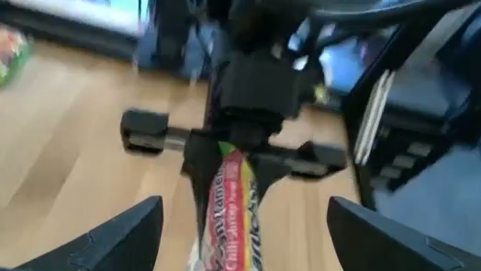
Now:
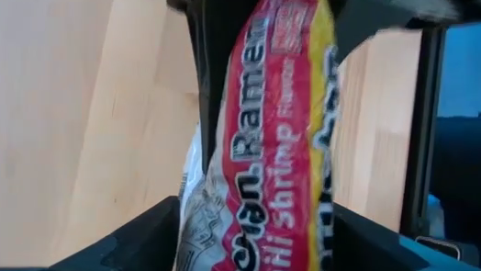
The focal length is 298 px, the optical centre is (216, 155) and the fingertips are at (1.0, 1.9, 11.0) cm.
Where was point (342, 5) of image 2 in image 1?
[257, 164]
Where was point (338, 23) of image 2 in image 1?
[256, 171]
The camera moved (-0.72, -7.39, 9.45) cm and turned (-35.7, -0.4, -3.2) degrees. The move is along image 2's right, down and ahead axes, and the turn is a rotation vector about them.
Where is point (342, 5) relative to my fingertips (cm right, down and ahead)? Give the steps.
Same point in image 1: (257, 164)
Lens distortion: small
With the camera's turn undone = (257, 164) rotated by (35.7, 0.4, 3.2) degrees = (273, -43)
Shift in x = 273 - 342 = -69 px
Pixels from centre = 273 - 216 = 57 px
Depth = (focal length * move right - pixels from centre * move ahead) / shift = (298 * (-0.72) - 57 * 9.45) / (-69) = (-214.56 - 538.65) / (-69) = -753.21 / (-69) = 10.9 cm
Right of the camera = (x - centre x) * depth / focal length = (342 - 216) * 10.9 / 298 = 4.6 cm
Down from the camera = (y - centre y) * depth / focal length = (5 - 155) * 10.9 / 298 = -5.5 cm
Offset = (right, down, depth) - fingertips = (4.6, -5.5, 10.9) - (1.0, 1.9, 11.0) = (3.6, -7.4, -0.1) cm
Is that point where the fingertips would close? no
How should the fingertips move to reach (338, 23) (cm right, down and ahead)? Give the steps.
Same point in image 1: (256, 171)
Lens distortion: small
With the camera's turn undone = (256, 171) rotated by (35.7, 0.4, 3.2) degrees = (271, -33)
Shift in x = 271 - 338 = -67 px
Pixels from centre = 271 - 216 = 55 px
Depth = (focal length * move right - pixels from centre * move ahead) / shift = (298 * (-0.72) - 55 * 9.45) / (-67) = (-214.56 - 519.75) / (-67) = -734.31 / (-67) = 11.0 cm
Right of the camera = (x - centre x) * depth / focal length = (338 - 216) * 11.0 / 298 = 4.5 cm
Down from the camera = (y - centre y) * depth / focal length = (23 - 155) * 11.0 / 298 = -4.9 cm
Offset = (right, down, depth) - fingertips = (4.5, -4.9, 11.0) - (1.0, 1.9, 11.0) = (3.5, -6.8, 0.0) cm
Is that point where the fingertips would close? no
